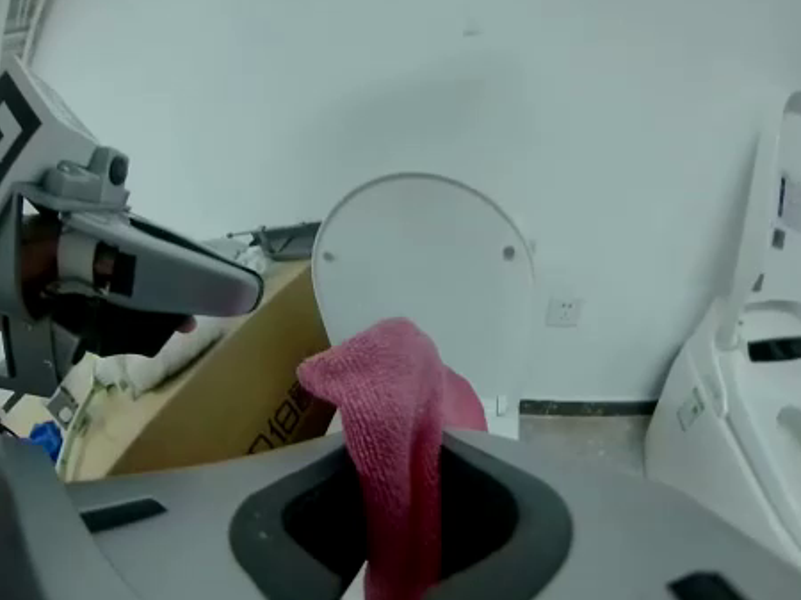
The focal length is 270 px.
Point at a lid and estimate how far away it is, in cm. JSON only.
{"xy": [417, 276], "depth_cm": 40.3}
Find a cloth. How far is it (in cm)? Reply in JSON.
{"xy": [394, 451], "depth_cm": 7.2}
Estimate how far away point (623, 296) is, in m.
0.564
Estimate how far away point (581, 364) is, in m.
0.709
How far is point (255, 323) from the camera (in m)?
0.456
